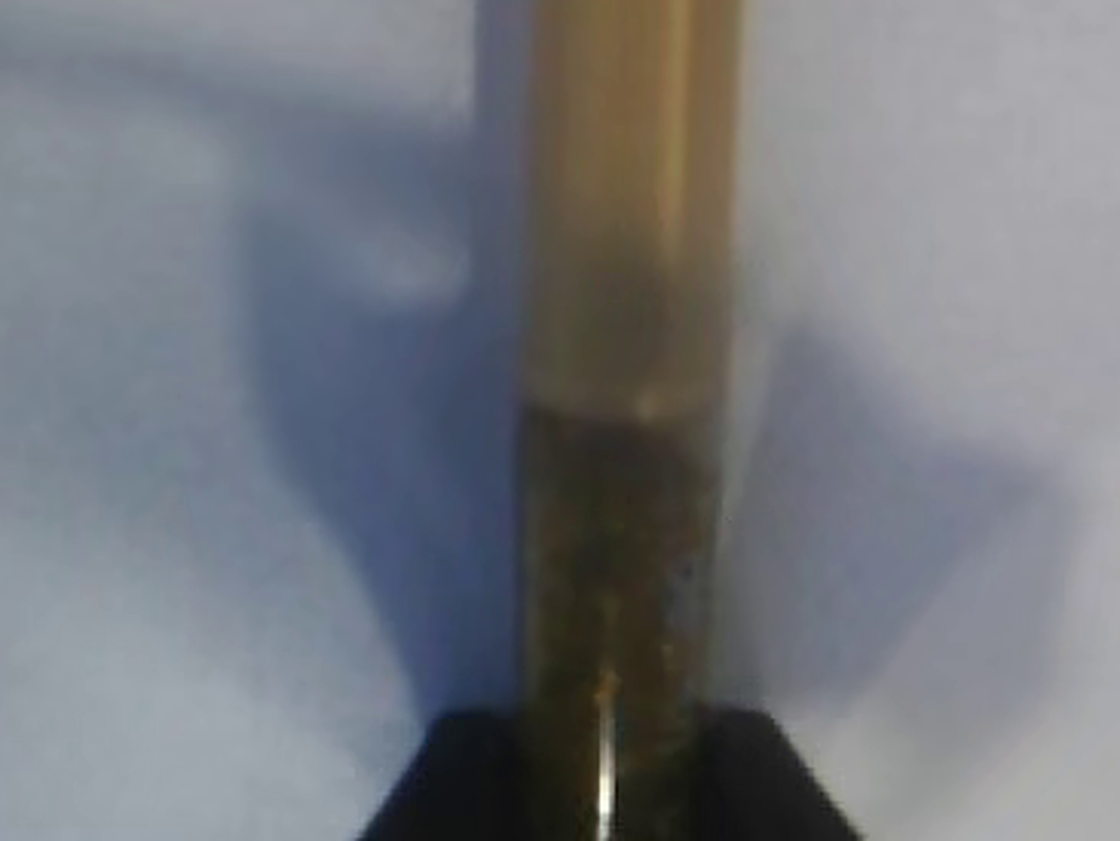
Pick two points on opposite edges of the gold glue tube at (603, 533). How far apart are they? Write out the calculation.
Physical size ~ 1.3 cm
Endpoints: (520, 532), (713, 536)
Apparent size = sqrt((713 - 520)**2 + (536 - 532)**2) = 193 px
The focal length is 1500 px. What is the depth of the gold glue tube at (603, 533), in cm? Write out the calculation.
Distance from the camera = focal length * physical size / apparent size = 1500 * 1.3 / 193 = 10.1 cm
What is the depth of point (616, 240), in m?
0.094
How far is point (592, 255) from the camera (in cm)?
9.4
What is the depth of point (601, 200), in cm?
9.3
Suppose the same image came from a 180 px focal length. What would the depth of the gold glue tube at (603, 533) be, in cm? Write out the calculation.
Distance from the camera = focal length * physical size / apparent size = 180 * 1.3 / 193 = 1.2 cm
